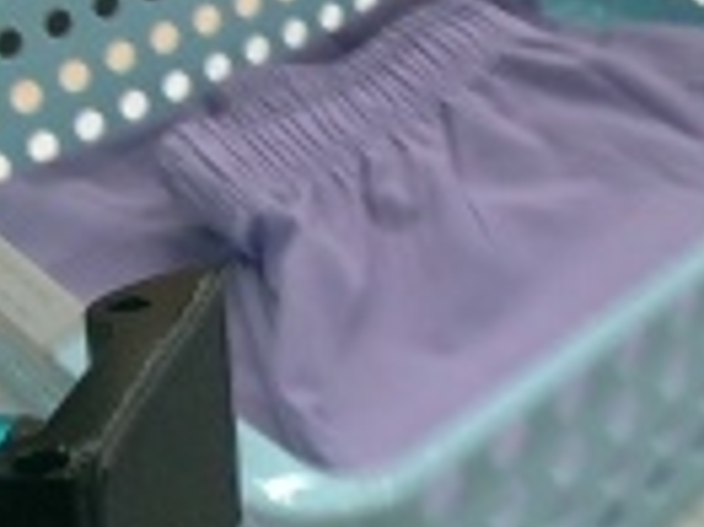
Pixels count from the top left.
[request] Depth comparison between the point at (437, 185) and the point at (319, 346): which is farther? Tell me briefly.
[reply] The point at (437, 185), by depth.
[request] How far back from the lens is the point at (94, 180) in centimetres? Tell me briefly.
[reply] 34.0 centimeters from the camera.
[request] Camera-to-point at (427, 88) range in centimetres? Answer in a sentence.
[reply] That's 36.1 centimeters.
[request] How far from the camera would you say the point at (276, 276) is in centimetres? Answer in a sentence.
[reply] That's 29.0 centimeters.
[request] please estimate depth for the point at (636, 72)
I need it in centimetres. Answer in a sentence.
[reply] It's about 35.8 centimeters away.
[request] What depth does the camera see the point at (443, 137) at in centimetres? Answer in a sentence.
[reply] It's about 34.8 centimeters away.
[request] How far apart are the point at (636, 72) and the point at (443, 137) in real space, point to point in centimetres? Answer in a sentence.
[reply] It comes to 6.5 centimeters.
